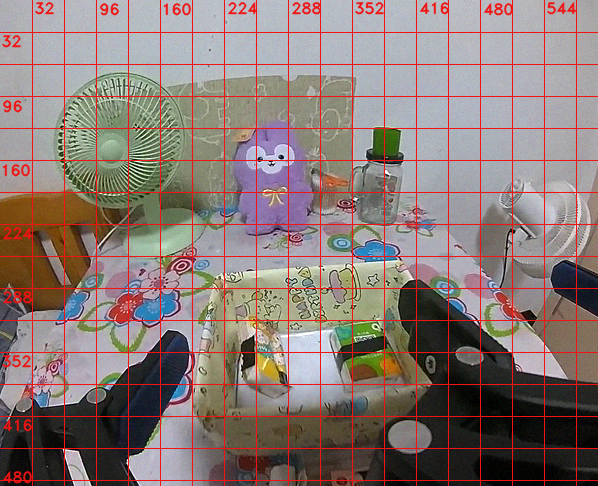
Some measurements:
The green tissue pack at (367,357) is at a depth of 10.5 inches.
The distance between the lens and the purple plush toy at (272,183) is 20.3 inches.
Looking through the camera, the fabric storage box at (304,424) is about 6.4 inches away.
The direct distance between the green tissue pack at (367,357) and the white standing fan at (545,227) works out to 25.9 inches.
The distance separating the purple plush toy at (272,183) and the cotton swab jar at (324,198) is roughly 4.8 inches.
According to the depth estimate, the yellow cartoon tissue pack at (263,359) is 9.6 inches from the camera.
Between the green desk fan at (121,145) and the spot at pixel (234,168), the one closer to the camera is the green desk fan at (121,145).
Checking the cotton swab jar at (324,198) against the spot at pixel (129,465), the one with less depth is the spot at pixel (129,465).
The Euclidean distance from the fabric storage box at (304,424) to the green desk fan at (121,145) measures 15.4 inches.
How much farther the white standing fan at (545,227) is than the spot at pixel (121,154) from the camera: 8.7 inches.
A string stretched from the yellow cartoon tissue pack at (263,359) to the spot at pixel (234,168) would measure 15.7 inches.
